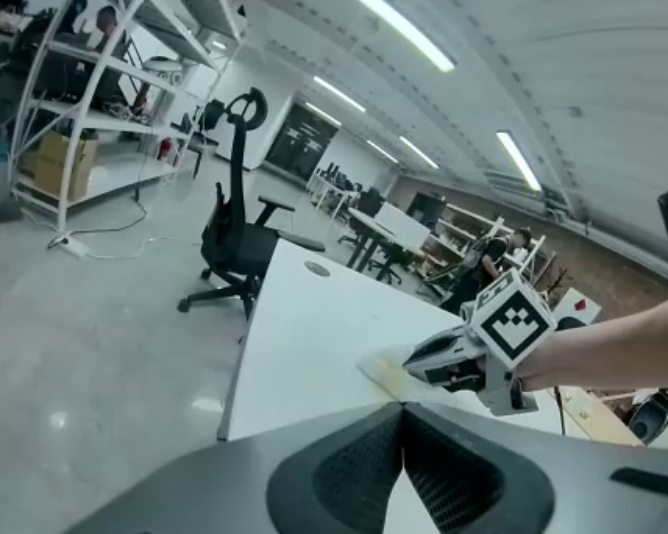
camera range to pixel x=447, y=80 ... 2.55 metres.
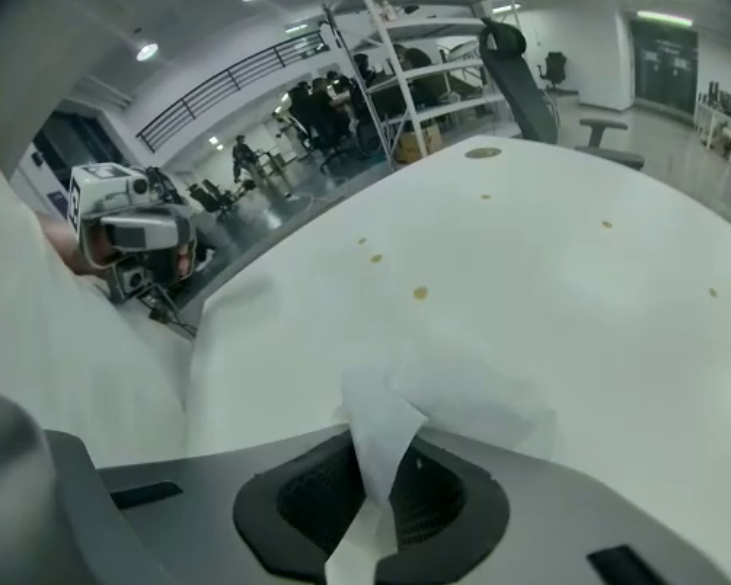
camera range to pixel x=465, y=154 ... 0.31 metres.
